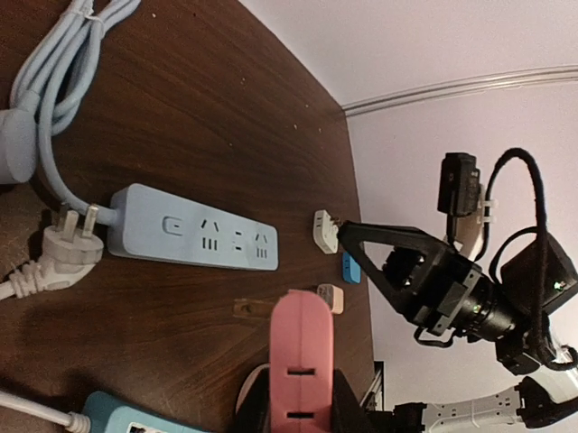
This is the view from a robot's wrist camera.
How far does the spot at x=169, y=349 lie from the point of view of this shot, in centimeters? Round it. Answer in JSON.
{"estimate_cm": 20}

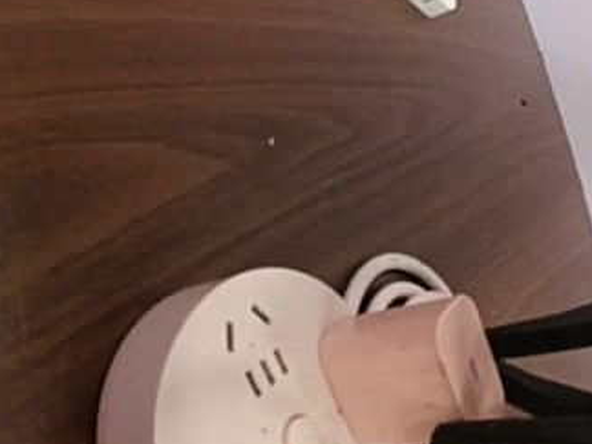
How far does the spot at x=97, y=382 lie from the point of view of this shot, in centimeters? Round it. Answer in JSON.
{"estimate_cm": 16}

